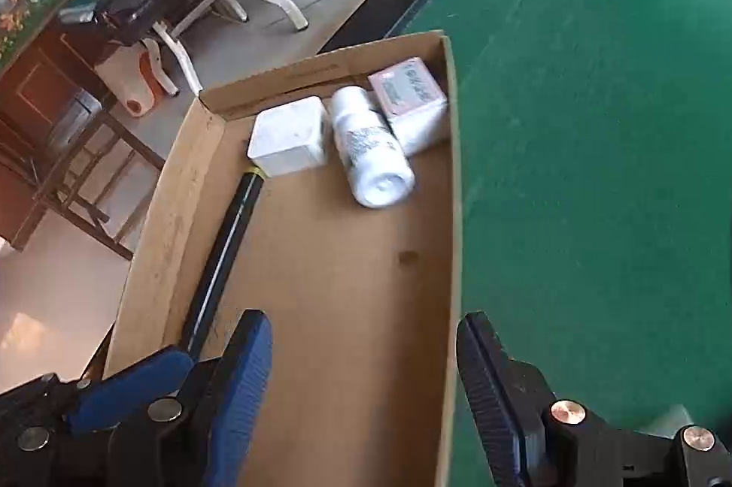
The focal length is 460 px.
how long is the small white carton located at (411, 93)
52 mm.
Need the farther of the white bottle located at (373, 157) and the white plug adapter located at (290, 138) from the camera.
The white plug adapter.
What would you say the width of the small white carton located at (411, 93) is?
35 mm.
